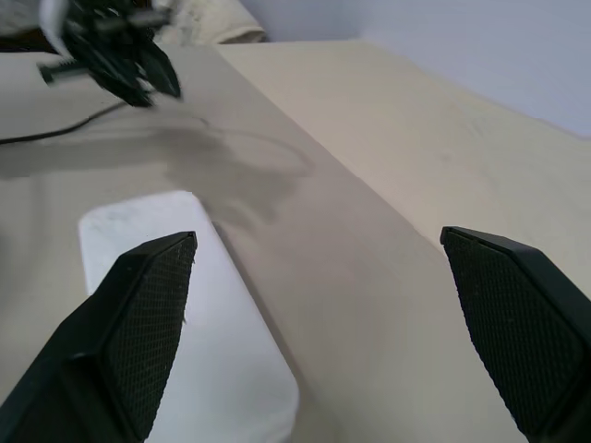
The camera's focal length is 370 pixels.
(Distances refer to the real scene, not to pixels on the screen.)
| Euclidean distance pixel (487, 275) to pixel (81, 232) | 29.1 centimetres. |
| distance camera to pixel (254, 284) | 25.3 centimetres. |
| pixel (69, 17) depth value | 24.9 centimetres. |
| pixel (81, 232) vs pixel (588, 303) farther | Pixel (81, 232). |
